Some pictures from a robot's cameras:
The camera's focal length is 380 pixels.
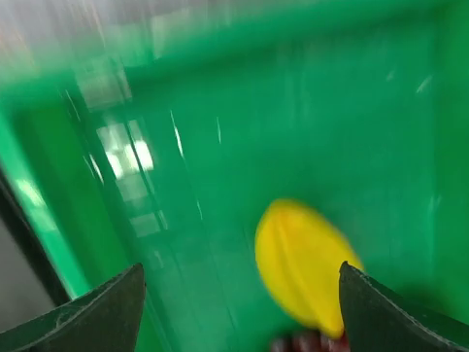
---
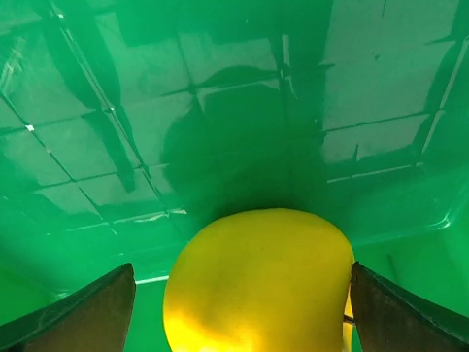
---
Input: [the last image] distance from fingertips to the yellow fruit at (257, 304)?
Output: approx 2.3 centimeters
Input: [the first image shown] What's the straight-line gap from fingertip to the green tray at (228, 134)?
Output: About 11.0 centimeters from the green tray at (228, 134).
